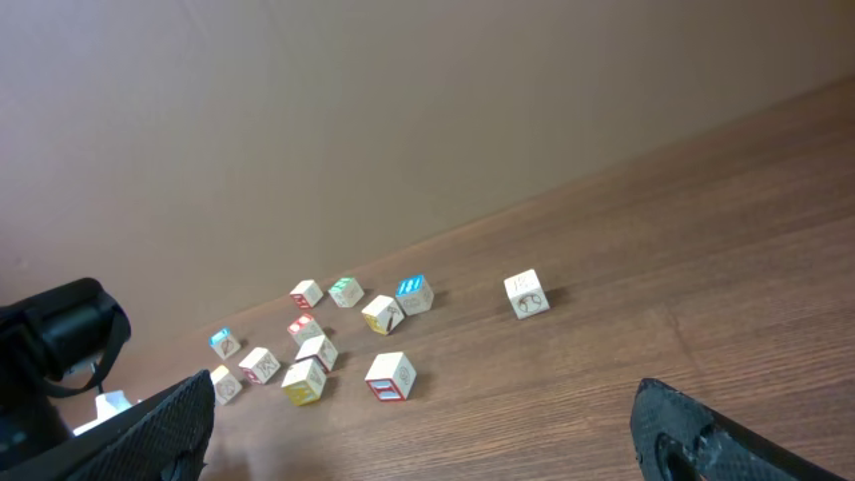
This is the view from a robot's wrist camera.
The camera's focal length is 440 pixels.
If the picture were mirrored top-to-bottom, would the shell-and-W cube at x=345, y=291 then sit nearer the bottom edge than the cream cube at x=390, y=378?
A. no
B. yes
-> B
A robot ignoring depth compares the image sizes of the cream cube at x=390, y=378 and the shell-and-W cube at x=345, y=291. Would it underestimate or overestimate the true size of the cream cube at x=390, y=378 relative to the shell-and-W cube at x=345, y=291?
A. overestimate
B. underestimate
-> A
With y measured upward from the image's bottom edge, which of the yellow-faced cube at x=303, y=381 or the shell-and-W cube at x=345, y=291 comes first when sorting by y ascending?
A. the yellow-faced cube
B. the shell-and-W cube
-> A
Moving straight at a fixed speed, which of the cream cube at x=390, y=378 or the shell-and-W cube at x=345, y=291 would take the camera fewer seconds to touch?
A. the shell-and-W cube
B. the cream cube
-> B
